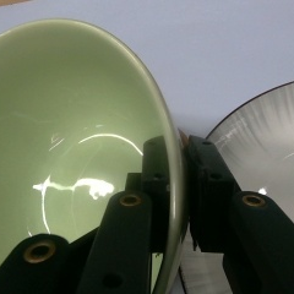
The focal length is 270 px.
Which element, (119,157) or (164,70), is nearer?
(119,157)

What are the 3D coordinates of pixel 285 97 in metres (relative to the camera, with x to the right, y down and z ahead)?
(0.087, -0.031, 0.166)

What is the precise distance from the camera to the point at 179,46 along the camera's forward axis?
10.33 inches

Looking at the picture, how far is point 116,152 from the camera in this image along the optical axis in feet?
0.466

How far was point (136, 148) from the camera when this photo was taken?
0.137 m

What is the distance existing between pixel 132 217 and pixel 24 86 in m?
0.095

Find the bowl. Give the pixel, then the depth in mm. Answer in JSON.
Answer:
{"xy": [32, 178], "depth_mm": 164}

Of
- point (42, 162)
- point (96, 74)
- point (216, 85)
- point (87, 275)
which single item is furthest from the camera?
point (216, 85)

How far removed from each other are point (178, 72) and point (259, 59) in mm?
70

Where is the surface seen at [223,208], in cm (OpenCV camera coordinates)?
(2.1, 1.7, 7.2)

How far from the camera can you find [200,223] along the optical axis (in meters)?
0.072

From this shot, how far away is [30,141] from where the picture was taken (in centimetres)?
15.6

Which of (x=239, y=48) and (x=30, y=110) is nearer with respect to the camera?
(x=30, y=110)

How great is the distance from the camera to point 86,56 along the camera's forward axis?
10.1 centimetres

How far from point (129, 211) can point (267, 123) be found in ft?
0.446

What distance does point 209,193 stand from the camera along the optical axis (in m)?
0.073

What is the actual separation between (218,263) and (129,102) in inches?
4.01

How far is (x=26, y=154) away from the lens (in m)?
0.159
